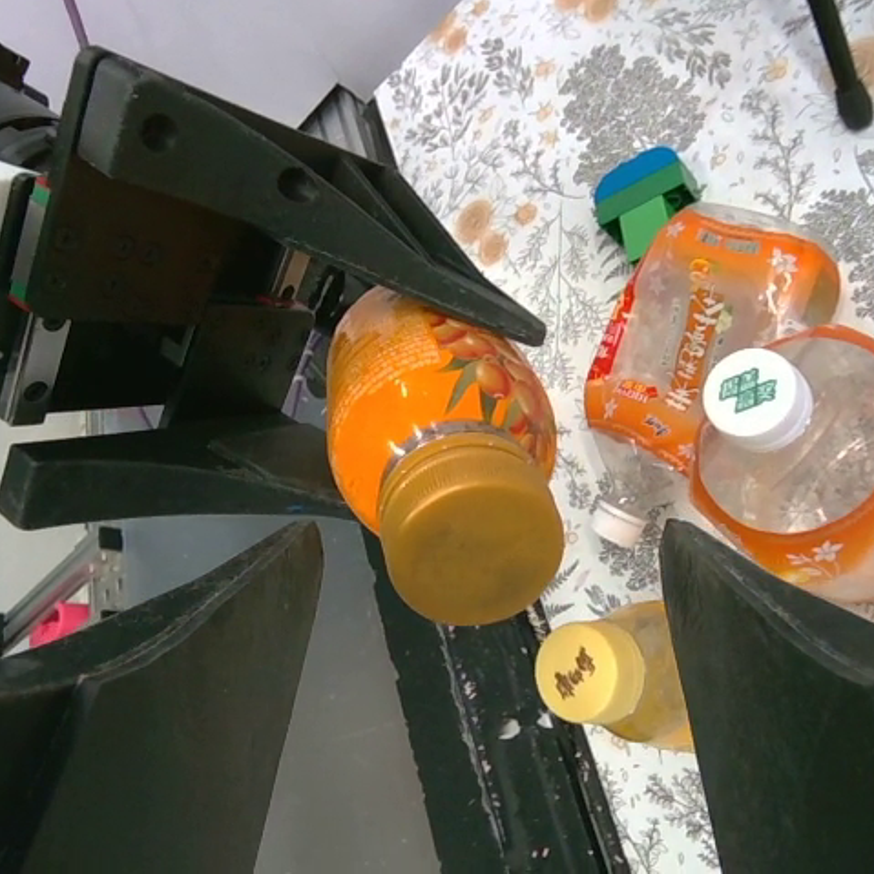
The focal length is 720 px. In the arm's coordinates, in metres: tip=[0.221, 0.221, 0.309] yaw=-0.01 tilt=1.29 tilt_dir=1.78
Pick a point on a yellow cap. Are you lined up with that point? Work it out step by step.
Yellow cap: pixel (469, 522)
Spot straight below the gripper: (491, 536)
Gap right in the image ≈ -0.003 m
Gap up in the image ≈ 0.003 m
Image right, in the arm's axes = (cos(yaw), sin(yaw)) = (cos(-0.01), sin(-0.01)) = (1.000, -0.010)
Image up, in the arm's axes = (-sin(yaw), cos(yaw)) = (0.010, 1.000)
Move = gap right * image right + gap up * image up = -0.003 * (1.000, -0.010) + 0.003 * (0.010, 1.000) = (-0.003, 0.003) m
Target = tip + move = (0.221, 0.221) + (-0.003, 0.003) = (0.218, 0.224) m
Distance to move = sqrt((-0.003)^2 + 0.003^2) = 0.004 m
Lined up (within 0.02 m)? 0.004 < 0.02, so yes
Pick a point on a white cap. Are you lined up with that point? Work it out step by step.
White cap: pixel (758, 398)
Spot straight below the gripper: (491, 536)
Gap right in the image ≈ 0.033 m
Gap up in the image ≈ 0.055 m
Image right, in the arm's axes = (cos(yaw), sin(yaw)) = (cos(-0.01), sin(-0.01)) = (1.000, -0.010)
Image up, in the arm's axes = (-sin(yaw), cos(yaw)) = (0.010, 1.000)
Move = gap right * image right + gap up * image up = 0.033 * (1.000, -0.010) + 0.055 * (0.010, 1.000) = (0.034, 0.055) m
Target = tip + move = (0.221, 0.221) + (0.034, 0.055) = (0.255, 0.276) m
Distance to move = sqrt(0.034^2 + 0.055^2) = 0.065 m
Lined up (within 0.02 m)? 0.065 >= 0.02, so no
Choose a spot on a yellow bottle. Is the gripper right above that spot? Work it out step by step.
Yellow bottle: pixel (608, 672)
Spot straight below the gripper: (491, 536)
Gap right in the image ≈ -0.014 m (as if seen from straight overhead; perspective puts the point's pixel right of the landing spot)
Gap up in the image ≈ -0.024 m
Image right, in the arm's axes = (cos(yaw), sin(yaw)) = (cos(-0.01), sin(-0.01)) = (1.000, -0.010)
Image up, in the arm's axes = (-sin(yaw), cos(yaw)) = (0.010, 1.000)
Move = gap right * image right + gap up * image up = -0.014 * (1.000, -0.010) + (-0.024) * (0.010, 1.000) = (-0.014, -0.024) m
Target = tip + move = (0.221, 0.221) + (-0.014, -0.024) = (0.207, 0.197) m
Distance to move = sqrt((-0.014)^2 + (-0.024)^2) = 0.028 m
Lined up (within 0.02 m)? 0.028 >= 0.02, so no
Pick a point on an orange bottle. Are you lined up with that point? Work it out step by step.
Orange bottle: pixel (442, 440)
Spot straight below the gripper: (491, 536)
Gap right in the image ≈ -0.011 m
Gap up in the image ≈ 0.023 m
Image right, in the arm's axes = (cos(yaw), sin(yaw)) = (cos(-0.01), sin(-0.01)) = (1.000, -0.010)
Image up, in the arm's axes = (-sin(yaw), cos(yaw)) = (0.010, 1.000)
Move = gap right * image right + gap up * image up = -0.011 * (1.000, -0.010) + 0.023 * (0.010, 1.000) = (-0.011, 0.023) m
Target = tip + move = (0.221, 0.221) + (-0.011, 0.023) = (0.210, 0.244) m
Distance to move = sqrt((-0.011)^2 + 0.023^2) = 0.025 m
Lined up (within 0.02 m)? 0.025 >= 0.02, so no
